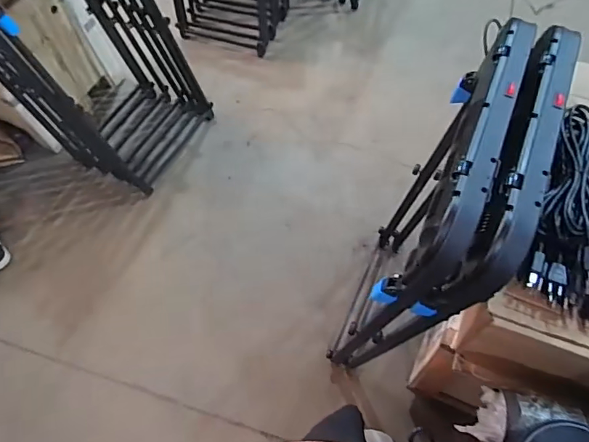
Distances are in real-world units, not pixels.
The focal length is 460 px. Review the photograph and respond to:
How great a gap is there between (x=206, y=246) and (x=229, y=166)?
14.70 inches

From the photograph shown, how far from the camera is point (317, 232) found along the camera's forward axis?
1.844m

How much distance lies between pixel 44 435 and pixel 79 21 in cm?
163.1

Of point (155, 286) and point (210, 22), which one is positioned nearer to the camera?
point (155, 286)

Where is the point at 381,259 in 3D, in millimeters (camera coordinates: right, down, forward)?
(318, 139, 1700)

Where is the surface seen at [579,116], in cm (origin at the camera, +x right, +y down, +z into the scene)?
(47.9, -17.7, 77.2)

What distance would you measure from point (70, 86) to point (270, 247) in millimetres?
1208

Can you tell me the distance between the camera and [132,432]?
1.523m

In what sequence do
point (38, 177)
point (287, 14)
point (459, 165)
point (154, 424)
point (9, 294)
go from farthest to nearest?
point (287, 14), point (38, 177), point (9, 294), point (154, 424), point (459, 165)

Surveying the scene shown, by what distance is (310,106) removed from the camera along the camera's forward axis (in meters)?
2.136

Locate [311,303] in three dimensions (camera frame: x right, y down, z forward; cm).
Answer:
(6.2, 30.3, 171.8)

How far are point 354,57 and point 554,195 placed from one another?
5.470ft

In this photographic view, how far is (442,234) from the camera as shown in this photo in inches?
23.48

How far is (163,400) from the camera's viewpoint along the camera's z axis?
152.9 cm

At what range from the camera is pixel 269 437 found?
1464mm

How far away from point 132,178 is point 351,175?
0.926 meters

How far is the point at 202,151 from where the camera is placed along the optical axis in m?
2.054

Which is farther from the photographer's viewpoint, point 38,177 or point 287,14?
point 287,14

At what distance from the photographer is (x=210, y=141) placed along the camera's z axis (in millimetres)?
2072

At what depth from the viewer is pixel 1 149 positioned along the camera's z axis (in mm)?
2037

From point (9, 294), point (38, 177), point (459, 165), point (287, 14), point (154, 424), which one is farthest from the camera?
point (287, 14)

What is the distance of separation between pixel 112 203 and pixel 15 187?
1.361 feet
